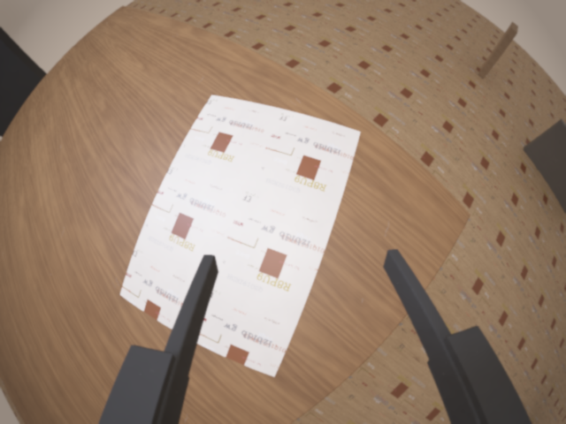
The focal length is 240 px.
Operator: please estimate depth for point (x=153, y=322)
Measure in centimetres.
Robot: 22.5
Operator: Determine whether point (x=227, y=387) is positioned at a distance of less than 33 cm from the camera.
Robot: Yes
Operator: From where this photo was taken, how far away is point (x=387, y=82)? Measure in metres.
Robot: 1.328
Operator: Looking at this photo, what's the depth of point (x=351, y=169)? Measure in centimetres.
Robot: 25.6
